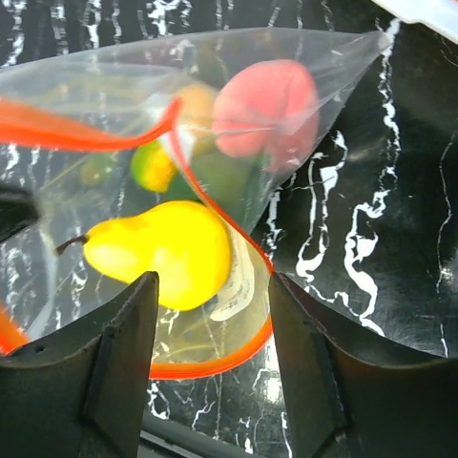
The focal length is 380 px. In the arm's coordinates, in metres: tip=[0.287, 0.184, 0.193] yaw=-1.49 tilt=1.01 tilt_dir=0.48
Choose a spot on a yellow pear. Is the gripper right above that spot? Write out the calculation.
Yellow pear: at (178, 239)
Where the gripper would land: (332, 260)
Offset right in the picture ≈ -0.059 m
Offset up in the picture ≈ 0.018 m
Picture right, in the arm's axes = (cos(yaw), sin(yaw)) = (cos(-1.49), sin(-1.49)) = (0.081, -0.997)
Picture up, in the arm's axes = (-sin(yaw), cos(yaw)) = (0.997, 0.081)
Move = offset right × picture right + offset up × picture up = -0.059 × (0.081, -0.997) + 0.018 × (0.997, 0.081) = (0.013, 0.060) m
Target = tip + move = (0.287, 0.184) + (0.013, 0.060) = (0.300, 0.244) m
Length of the move = √(0.013² + 0.060²) = 0.061 m
Lined up (within 0.02 m)? 0.061 ≥ 0.02, so no
